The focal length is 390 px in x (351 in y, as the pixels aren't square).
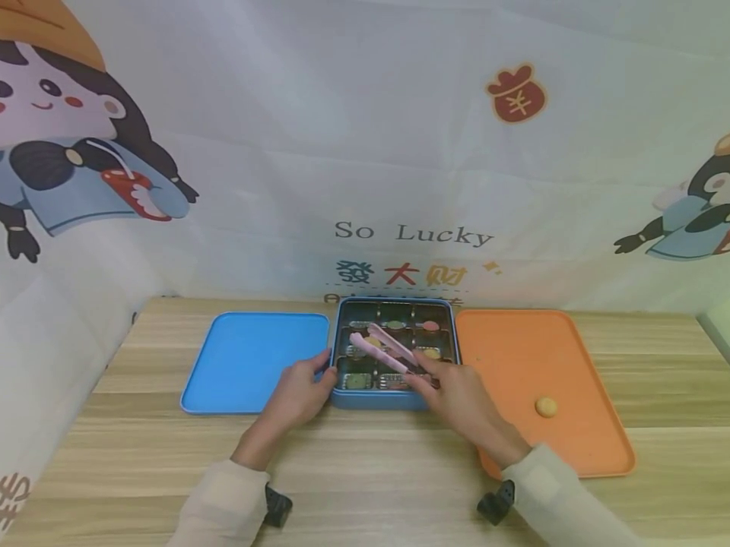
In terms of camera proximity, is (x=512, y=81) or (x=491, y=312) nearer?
(x=512, y=81)

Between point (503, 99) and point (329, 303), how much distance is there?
1.492 feet

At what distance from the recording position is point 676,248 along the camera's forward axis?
0.538m

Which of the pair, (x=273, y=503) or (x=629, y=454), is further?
(x=629, y=454)

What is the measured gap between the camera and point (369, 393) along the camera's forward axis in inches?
20.88

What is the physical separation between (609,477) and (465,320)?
12.71 inches

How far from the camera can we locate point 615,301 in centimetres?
66.8

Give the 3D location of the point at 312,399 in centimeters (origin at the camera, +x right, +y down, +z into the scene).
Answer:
(-6.1, 16.7, 48.3)

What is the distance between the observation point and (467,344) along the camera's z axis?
0.650m

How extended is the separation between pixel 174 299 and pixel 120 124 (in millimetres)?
359

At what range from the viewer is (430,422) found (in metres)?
0.547

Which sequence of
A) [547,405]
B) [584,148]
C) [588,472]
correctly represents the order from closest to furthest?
[584,148] < [588,472] < [547,405]

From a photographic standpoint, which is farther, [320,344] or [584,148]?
[320,344]

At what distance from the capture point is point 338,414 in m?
0.554

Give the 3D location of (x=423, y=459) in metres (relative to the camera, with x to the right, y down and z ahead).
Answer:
(0.079, 0.275, 0.516)

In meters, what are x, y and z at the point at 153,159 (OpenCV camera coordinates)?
(-0.240, -0.146, 0.490)

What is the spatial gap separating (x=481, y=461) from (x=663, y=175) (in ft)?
1.496

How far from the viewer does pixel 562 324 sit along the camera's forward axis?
656 millimetres

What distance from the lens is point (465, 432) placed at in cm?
42.7

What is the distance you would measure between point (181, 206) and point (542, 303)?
593 mm

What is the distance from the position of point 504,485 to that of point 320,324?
377mm

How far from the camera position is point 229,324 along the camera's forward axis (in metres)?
0.657

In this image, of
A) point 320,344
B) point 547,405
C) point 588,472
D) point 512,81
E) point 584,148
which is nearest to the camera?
point 512,81
